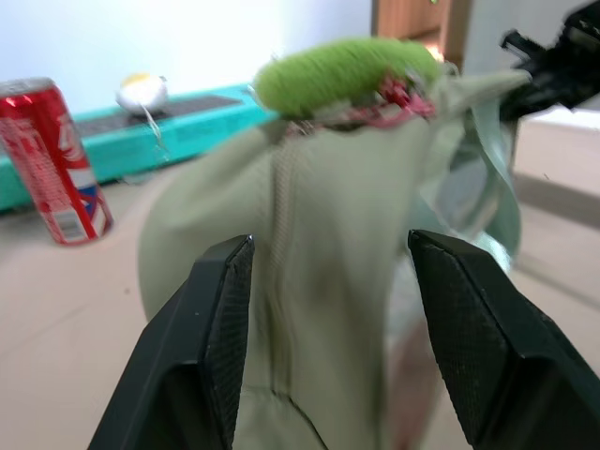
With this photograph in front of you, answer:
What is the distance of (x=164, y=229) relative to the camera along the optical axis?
0.119m

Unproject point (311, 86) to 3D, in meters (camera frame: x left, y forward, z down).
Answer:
(-0.004, 0.131, -0.049)

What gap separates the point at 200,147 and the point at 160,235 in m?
0.387

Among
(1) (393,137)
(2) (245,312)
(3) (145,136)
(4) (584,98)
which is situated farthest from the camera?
(3) (145,136)

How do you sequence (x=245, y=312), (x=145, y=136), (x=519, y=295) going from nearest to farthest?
(x=519, y=295), (x=245, y=312), (x=145, y=136)

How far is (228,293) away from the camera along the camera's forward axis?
0.243 feet

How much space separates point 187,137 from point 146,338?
0.441 meters

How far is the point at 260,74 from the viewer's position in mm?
136

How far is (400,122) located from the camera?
135mm

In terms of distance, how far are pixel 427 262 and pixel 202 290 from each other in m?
0.053

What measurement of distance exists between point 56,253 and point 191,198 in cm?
29.3

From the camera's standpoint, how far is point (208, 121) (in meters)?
0.479

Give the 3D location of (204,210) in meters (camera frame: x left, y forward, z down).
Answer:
(0.030, 0.116, -0.005)

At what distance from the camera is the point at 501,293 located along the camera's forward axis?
0.220ft

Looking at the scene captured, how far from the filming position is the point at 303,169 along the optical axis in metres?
0.116

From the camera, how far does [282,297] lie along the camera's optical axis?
117 millimetres

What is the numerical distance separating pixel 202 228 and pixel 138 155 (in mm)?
375

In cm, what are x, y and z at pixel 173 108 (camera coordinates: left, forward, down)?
(18.0, 52.5, -16.5)

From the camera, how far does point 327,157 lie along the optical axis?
11.8 centimetres

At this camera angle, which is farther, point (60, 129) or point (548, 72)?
point (60, 129)

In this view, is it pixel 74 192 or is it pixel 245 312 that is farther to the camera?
pixel 74 192

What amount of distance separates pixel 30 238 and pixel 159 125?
18.9 centimetres

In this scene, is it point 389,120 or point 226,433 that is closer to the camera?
point 226,433
